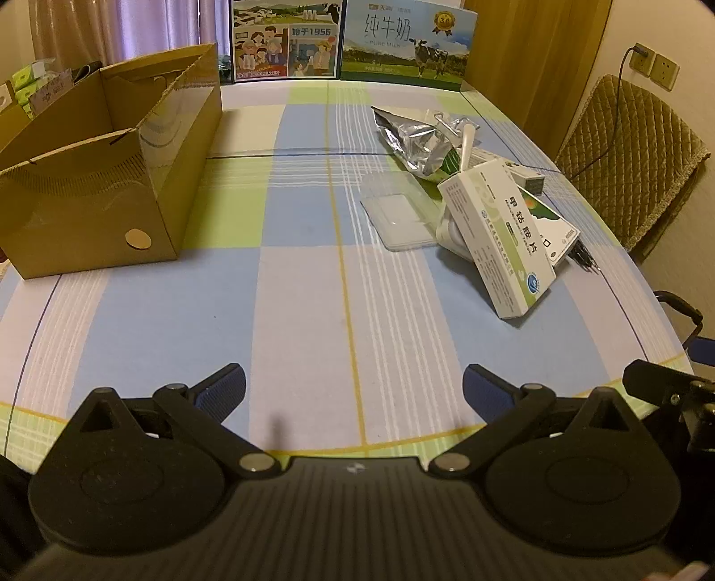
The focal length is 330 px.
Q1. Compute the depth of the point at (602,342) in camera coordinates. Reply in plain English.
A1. It's roughly 244 mm from the lens.

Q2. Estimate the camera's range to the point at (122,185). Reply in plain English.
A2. I'd estimate 190 mm.

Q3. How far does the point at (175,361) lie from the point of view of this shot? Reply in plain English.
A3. Somewhere near 205 mm.

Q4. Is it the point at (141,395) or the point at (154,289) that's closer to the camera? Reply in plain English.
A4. The point at (141,395) is nearer the lens.

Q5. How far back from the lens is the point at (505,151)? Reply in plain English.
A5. Around 461 mm.

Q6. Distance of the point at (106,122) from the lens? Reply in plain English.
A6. 380 mm.

